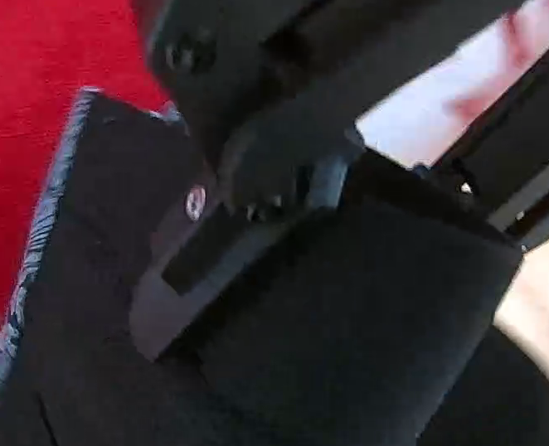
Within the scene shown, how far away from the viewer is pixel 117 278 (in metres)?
0.141

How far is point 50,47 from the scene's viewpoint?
238mm

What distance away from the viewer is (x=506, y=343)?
0.809 feet

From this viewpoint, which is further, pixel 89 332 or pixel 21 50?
pixel 21 50

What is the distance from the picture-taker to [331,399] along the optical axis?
0.083m

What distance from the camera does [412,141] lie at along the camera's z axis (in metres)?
0.316

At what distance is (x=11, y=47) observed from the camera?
22.8 centimetres

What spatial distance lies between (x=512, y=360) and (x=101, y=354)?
0.208m

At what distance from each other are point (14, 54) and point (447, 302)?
247mm

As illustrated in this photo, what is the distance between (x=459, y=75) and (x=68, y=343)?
0.908 ft

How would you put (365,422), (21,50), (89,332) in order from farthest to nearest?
(21,50) → (89,332) → (365,422)

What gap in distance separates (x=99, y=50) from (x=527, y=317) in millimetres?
314

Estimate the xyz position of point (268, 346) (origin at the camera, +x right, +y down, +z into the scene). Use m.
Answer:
(-0.001, 0.022, 0.087)

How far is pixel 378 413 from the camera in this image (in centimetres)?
8.1

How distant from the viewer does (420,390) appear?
0.259 feet

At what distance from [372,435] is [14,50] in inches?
9.82

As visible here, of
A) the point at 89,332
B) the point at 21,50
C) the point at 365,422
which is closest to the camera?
the point at 365,422

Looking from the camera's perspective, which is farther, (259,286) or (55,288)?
(55,288)

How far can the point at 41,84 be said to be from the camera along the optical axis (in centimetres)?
24.3

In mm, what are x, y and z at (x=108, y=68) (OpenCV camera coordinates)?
(-89, -87, 257)

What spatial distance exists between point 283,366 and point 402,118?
0.252m

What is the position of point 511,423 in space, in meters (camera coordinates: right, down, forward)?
(0.120, 0.096, 0.218)

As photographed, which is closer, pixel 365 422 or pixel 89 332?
pixel 365 422
